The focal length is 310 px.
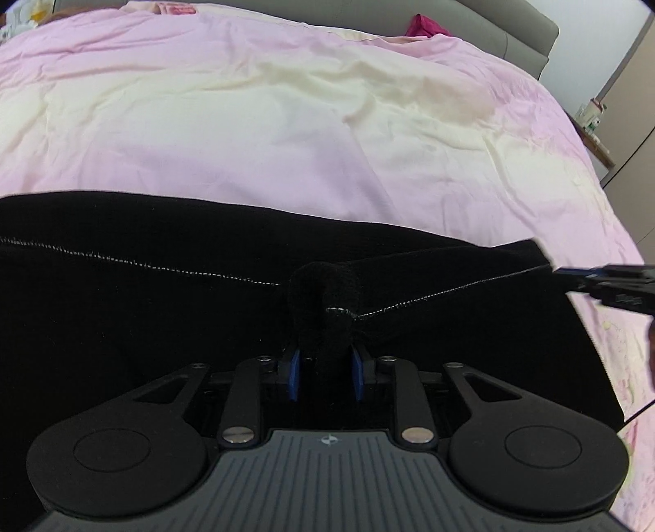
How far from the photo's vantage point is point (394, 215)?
0.258m

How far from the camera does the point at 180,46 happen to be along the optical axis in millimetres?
327

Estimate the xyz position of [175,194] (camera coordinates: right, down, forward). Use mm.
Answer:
(-110, -58, 200)

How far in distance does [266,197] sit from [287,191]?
1.9 centimetres

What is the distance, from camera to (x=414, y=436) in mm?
62

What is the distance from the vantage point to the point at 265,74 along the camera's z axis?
316 millimetres

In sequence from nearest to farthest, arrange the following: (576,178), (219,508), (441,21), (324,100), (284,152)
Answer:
(219,508) → (284,152) → (324,100) → (576,178) → (441,21)

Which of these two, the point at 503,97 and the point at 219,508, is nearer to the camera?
the point at 219,508

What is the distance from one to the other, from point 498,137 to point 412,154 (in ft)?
0.980

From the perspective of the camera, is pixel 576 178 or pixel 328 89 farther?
pixel 576 178

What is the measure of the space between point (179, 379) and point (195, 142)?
21.5 centimetres

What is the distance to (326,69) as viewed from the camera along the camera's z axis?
318 mm

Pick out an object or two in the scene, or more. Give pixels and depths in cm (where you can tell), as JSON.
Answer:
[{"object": "magenta cloth", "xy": [425, 27], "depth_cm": 66.4}, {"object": "nightstand", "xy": [599, 149]}]

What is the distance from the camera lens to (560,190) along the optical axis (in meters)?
0.468

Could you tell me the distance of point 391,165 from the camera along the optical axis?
29.9 centimetres

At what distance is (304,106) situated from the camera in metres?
0.290

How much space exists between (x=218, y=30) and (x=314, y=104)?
290 millimetres

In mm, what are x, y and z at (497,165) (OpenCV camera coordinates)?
(275, -174, 418)
